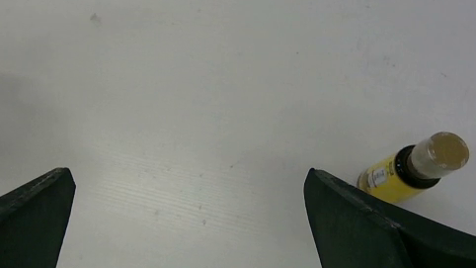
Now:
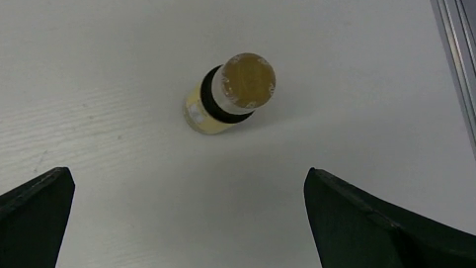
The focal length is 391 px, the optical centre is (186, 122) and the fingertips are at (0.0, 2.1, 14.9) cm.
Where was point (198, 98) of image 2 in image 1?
[391, 160]
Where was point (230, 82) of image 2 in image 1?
[434, 146]
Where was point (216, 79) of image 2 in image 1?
[421, 142]
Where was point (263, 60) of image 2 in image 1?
[463, 143]
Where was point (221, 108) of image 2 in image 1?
[414, 165]
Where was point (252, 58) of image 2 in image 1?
[455, 137]
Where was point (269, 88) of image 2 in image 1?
[461, 161]
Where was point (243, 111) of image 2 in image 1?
[435, 172]
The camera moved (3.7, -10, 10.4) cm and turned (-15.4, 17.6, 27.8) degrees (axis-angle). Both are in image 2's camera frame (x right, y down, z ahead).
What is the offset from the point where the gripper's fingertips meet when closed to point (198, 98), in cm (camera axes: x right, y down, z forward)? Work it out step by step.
Same point in image 1: (391, 160)
Lens distortion: small
Corrected for the turn = (391, 160) rotated by (15.4, -17.6, -27.8) degrees = (234, -8)
Shift in y = -8 - 98 = -106 px
Pixels from centre = -8 - 122 = -130 px
Depth = (focal length · move down - pixels from centre · move ahead) / shift = (391 · (-10) - (-130) · 10.4) / (-106) = (-3910 - (-1352)) / (-106) = -2558 / (-106) = 24.1 cm
Right of the camera = (x - centre x) · depth / focal length = (198 - 186) · 24.1 / 391 = 0.7 cm
Down from the camera = (y - centre y) · depth / focal length = (98 - 122) · 24.1 / 391 = -1.5 cm
Offset = (right, down, depth) - fingertips = (0.7, -1.5, 24.1) - (0.0, 2.1, 14.9) = (0.7, -3.6, 9.2) cm
If I closed now, would that point be between the fingertips? no
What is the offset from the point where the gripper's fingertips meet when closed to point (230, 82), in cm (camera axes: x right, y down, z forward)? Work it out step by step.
Same point in image 1: (434, 146)
Lens distortion: small
Corrected for the turn = (434, 146) rotated by (15.4, -17.6, -27.8) degrees = (261, -37)
Shift in y = -37 - 82 = -119 px
Pixels from centre = -37 - 122 = -159 px
Depth = (focal length · move down - pixels from centre · move ahead) / shift = (391 · (-10) - (-159) · 10.4) / (-119) = (-3910 - (-1653.6)) / (-119) = -2256.4 / (-119) = 19.0 cm
Right of the camera = (x - centre x) · depth / focal length = (230 - 186) · 19.0 / 391 = 2.1 cm
Down from the camera = (y - centre y) · depth / focal length = (82 - 122) · 19.0 / 391 = -1.9 cm
Offset = (right, down, depth) - fingertips = (2.1, -1.9, 19.0) - (0.0, 2.1, 14.9) = (2.1, -4.0, 4.1) cm
If I closed now, would that point be between the fingertips? no
